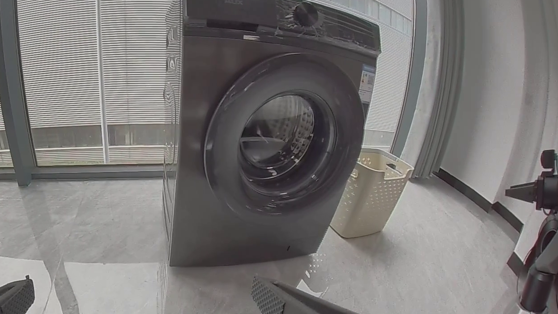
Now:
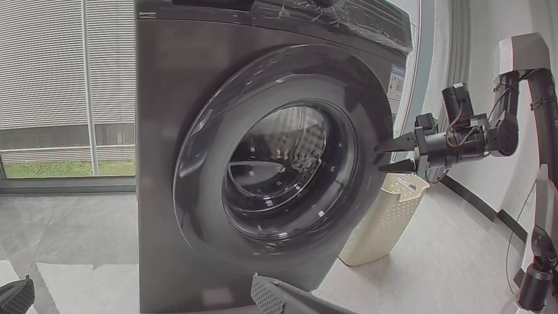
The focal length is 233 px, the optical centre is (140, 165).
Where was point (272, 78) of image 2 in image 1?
[270, 75]
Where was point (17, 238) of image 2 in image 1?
[54, 214]
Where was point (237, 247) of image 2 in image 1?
[248, 203]
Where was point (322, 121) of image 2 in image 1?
[310, 108]
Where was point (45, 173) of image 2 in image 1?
[74, 161]
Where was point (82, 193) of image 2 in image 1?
[108, 179]
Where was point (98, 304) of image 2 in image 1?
[132, 262]
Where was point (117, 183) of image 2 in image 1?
[140, 169]
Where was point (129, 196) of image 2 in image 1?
[151, 180]
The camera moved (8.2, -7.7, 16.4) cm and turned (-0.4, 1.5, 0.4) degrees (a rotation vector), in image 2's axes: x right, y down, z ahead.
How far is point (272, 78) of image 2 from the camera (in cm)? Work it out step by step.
Match in image 1: (270, 75)
Lens distortion: too large to triangulate
Depth ≈ 32.7 cm
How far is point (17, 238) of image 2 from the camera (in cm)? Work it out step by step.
Match in image 1: (54, 214)
Lens distortion: too large to triangulate
Depth ≈ 88.2 cm
